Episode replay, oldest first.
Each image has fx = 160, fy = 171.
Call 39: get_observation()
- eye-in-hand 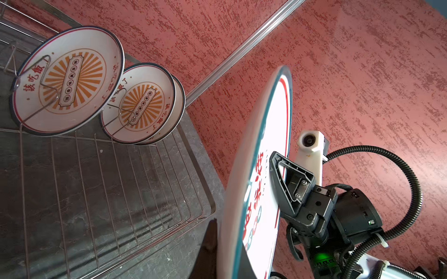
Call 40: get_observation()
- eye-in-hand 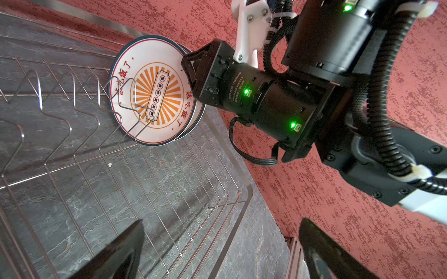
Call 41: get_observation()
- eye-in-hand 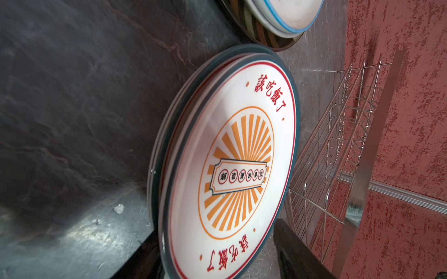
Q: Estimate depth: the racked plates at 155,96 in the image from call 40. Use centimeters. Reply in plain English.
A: About 29.2 cm.
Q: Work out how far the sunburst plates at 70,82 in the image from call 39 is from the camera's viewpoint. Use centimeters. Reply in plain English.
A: Close to 23.8 cm.
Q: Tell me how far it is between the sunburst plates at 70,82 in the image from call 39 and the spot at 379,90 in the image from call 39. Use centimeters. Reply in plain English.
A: Estimated: 86.5 cm.
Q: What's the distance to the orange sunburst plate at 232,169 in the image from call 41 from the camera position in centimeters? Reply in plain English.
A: Roughly 13.3 cm from the viewpoint.
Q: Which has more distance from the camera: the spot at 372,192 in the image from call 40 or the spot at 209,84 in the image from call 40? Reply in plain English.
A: It would be the spot at 209,84 in the image from call 40.
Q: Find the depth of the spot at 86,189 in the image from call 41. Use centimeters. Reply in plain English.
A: It's 9.0 cm away.
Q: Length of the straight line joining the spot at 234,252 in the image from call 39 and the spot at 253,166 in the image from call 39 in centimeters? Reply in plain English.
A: Estimated: 3.3 cm.
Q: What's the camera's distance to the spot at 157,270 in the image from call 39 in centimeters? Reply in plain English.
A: It's roughly 29.1 cm from the lens.
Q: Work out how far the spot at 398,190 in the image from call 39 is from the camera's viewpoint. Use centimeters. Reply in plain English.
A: 52.9 cm, roughly.
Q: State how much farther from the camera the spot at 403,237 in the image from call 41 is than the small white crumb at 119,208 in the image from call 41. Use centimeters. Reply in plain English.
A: I'd say 50.5 cm.
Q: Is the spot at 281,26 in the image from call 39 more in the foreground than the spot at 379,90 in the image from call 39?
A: nope
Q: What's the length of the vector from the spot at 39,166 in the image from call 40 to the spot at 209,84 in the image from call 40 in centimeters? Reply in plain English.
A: Straight line: 24.7 cm.
